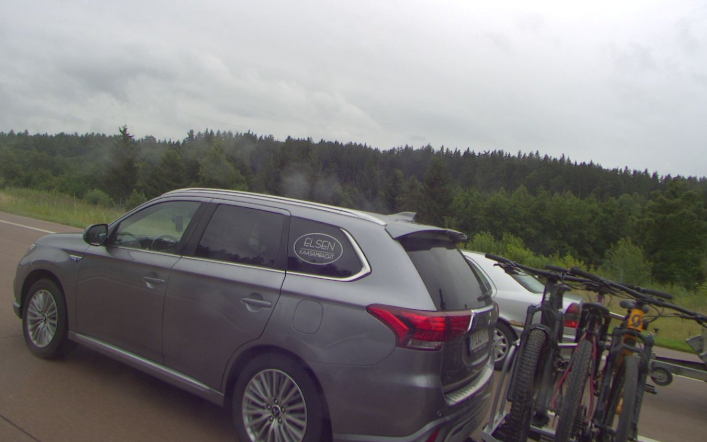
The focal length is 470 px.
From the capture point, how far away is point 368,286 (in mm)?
2748

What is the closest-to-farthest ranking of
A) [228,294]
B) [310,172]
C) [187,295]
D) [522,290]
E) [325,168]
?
[522,290]
[228,294]
[187,295]
[310,172]
[325,168]

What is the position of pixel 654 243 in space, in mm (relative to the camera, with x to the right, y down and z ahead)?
(22749, 1668, 36905)

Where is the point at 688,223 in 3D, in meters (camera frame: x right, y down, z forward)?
(24.41, 0.17, 35.71)

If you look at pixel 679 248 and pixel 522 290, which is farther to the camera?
pixel 679 248

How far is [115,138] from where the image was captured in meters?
70.5

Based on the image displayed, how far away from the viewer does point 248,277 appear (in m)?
3.05

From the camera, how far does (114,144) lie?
7037 cm

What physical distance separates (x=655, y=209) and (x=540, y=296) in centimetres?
4074

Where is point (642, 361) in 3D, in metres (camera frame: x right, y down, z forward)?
(3.17, 1.49, 5.35)

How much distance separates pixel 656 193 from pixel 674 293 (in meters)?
16.5

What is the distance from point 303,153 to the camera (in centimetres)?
6158

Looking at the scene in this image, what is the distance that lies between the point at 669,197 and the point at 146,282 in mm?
41953

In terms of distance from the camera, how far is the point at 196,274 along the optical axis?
10.8 ft

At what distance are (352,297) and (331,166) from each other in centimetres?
5803

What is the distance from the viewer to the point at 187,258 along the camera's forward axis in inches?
134

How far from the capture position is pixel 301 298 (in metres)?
2.81

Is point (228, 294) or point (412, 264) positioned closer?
point (412, 264)

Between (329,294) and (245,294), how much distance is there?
0.58 metres

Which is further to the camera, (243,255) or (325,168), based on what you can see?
(325,168)

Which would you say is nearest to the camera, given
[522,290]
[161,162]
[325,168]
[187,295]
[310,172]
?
[522,290]

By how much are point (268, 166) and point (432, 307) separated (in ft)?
211

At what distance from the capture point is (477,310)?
2.36 meters
